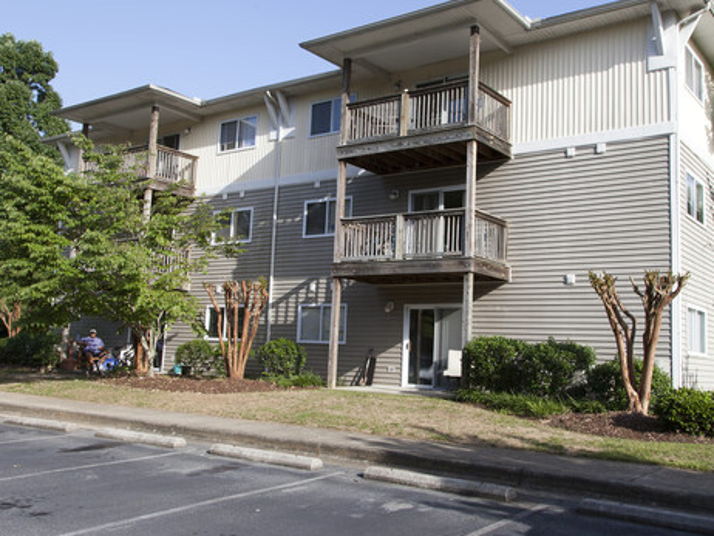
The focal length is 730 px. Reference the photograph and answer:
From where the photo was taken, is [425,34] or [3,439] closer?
[3,439]

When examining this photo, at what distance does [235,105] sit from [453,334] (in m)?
11.2

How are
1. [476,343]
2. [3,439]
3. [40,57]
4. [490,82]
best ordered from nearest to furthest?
[3,439] → [476,343] → [490,82] → [40,57]

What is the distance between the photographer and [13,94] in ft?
126

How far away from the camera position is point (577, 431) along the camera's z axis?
459 inches

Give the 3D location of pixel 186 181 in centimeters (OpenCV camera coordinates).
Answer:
(-539, -274, 2318)

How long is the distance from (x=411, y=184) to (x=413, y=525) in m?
14.2

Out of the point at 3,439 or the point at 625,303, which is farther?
the point at 625,303

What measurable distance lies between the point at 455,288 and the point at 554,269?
2.67m

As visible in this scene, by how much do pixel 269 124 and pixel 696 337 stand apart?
14292 mm

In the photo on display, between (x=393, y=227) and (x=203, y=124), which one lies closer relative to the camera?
(x=393, y=227)

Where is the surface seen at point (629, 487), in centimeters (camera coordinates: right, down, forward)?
(287, 230, 762)

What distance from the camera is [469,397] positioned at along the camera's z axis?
49.5 ft

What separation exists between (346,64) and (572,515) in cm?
1500

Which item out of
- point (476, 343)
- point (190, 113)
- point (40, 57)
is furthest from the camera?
point (40, 57)

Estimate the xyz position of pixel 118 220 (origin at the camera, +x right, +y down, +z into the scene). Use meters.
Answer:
(-6.03, -1.22, 18.61)

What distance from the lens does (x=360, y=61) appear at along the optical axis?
19.8 m

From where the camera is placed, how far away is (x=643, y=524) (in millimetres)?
6661

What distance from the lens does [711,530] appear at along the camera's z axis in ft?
20.7

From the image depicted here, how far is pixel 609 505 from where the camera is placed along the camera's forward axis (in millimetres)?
7025

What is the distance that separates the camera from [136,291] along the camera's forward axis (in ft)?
60.1

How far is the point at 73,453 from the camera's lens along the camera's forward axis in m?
10.1

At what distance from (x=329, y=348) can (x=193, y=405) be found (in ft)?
17.3
